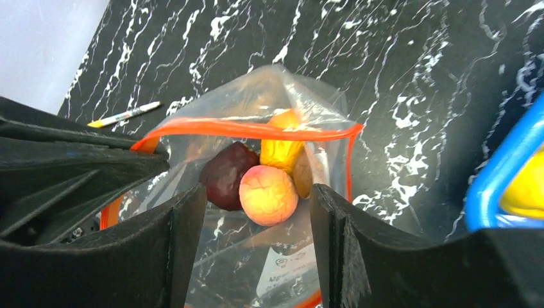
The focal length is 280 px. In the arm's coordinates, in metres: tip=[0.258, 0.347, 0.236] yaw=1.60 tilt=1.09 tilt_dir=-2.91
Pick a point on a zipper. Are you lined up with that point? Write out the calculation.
Zipper: at (256, 128)
Where the gripper would land if lowered vertically: (324, 197)
Error right in the picture: about 0.003 m
Error up in the picture: about 0.031 m
Picture right, in the arm's axes = (cos(yaw), sin(yaw)) = (cos(1.60), sin(1.60)) = (-0.029, 1.000)
Picture up, in the arm's axes = (-sin(yaw), cos(yaw)) = (-1.000, -0.029)
Move = error right * picture right + error up * picture up = 0.003 * (-0.029, 1.000) + 0.031 * (-1.000, -0.029) = (-0.031, 0.002) m
Target = tip + move = (0.258, 0.347) + (-0.031, 0.002) = (0.227, 0.349) m
Length of the move = sqrt((-0.031)^2 + 0.002^2) = 0.031 m
Lined up (within 0.02 m)? 0.031 >= 0.02, so no
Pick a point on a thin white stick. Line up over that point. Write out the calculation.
Thin white stick: at (125, 115)
Where the gripper would land if lowered vertically: (324, 197)
Error right in the picture: about -0.327 m
Error up in the picture: about 0.141 m
Picture right, in the arm's axes = (cos(yaw), sin(yaw)) = (cos(1.60), sin(1.60)) = (-0.029, 1.000)
Picture up, in the arm's axes = (-sin(yaw), cos(yaw)) = (-1.000, -0.029)
Move = error right * picture right + error up * picture up = -0.327 * (-0.029, 1.000) + 0.141 * (-1.000, -0.029) = (-0.132, -0.331) m
Target = tip + move = (0.258, 0.347) + (-0.132, -0.331) = (0.126, 0.016) m
Length of the move = sqrt((-0.132)^2 + (-0.331)^2) = 0.356 m
Lined up before moving (within 0.02 m)? 0.356 >= 0.02, so no
